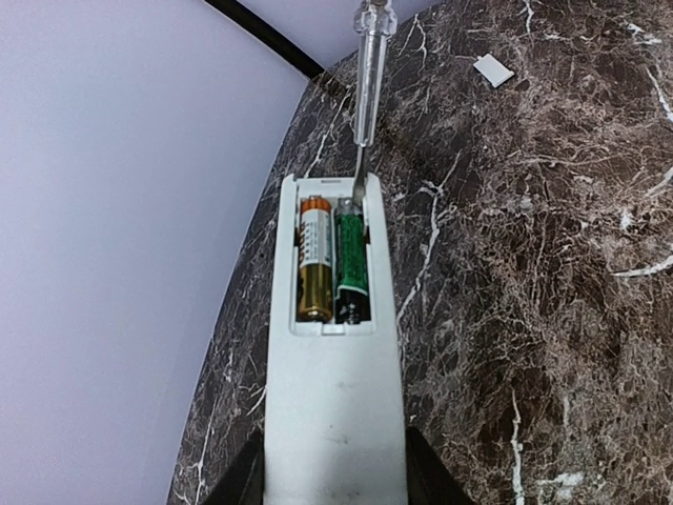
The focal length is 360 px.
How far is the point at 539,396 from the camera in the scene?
0.181 metres

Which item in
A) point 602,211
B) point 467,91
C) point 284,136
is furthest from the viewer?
point 284,136

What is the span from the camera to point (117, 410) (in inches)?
17.86

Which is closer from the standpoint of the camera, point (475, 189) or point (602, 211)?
point (602, 211)

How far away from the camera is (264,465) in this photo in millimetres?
78

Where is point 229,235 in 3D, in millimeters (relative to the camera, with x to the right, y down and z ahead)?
(-173, -33, 620)

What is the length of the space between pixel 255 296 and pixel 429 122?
12.45 inches

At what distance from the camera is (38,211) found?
41.0 centimetres

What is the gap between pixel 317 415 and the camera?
84mm

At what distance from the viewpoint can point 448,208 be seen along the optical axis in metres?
0.302

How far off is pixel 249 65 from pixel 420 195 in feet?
1.801

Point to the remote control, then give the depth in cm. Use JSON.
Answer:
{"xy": [334, 400], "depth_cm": 8.5}

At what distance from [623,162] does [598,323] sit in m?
0.117

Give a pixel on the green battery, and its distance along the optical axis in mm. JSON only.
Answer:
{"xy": [351, 263], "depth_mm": 108}

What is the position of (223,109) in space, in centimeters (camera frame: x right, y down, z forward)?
(-20.0, -27.5, 63.5)

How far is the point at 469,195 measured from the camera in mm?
289

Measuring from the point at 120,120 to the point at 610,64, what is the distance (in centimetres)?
65.8

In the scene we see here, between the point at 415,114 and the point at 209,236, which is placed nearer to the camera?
the point at 415,114

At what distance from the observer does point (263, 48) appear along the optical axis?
70.9 centimetres
